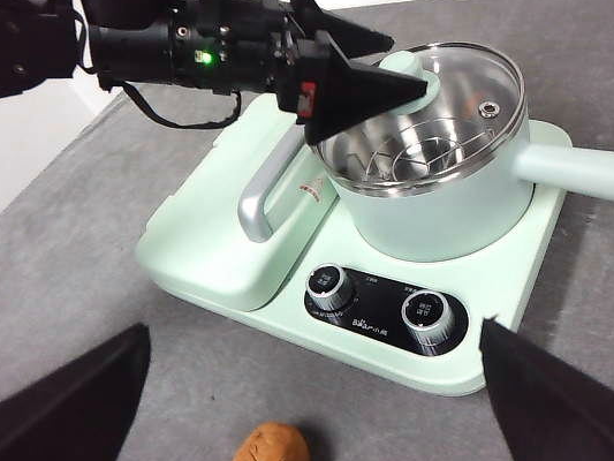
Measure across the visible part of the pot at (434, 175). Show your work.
Real size: about 15.2 cm
Edges: (456, 43), (507, 231)
Size in pixels = sqrt((507 - 456)^2 + (231 - 43)^2) = 195 px
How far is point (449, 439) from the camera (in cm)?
36.9
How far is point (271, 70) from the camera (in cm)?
32.4
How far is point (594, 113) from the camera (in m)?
0.513
